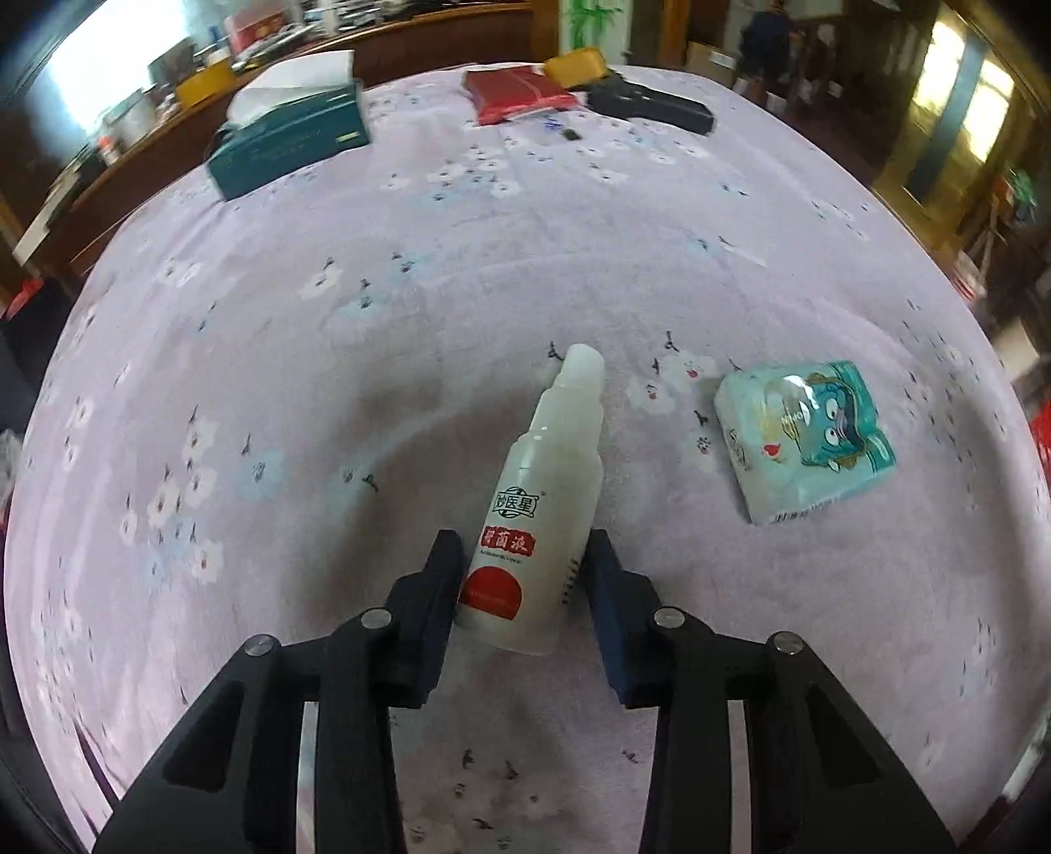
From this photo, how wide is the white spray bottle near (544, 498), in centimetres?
I'd put it at 2.8 centimetres.
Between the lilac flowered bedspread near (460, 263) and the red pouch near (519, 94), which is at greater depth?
The red pouch is the more distant one.
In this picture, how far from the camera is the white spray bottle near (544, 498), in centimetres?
It's 10.5 centimetres away.
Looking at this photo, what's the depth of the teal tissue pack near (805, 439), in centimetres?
Roughly 11.9 centimetres from the viewpoint.
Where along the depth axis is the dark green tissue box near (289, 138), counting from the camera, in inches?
I'd say 8.6 inches.
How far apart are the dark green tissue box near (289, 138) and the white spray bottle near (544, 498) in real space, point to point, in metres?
Around 0.344 metres.
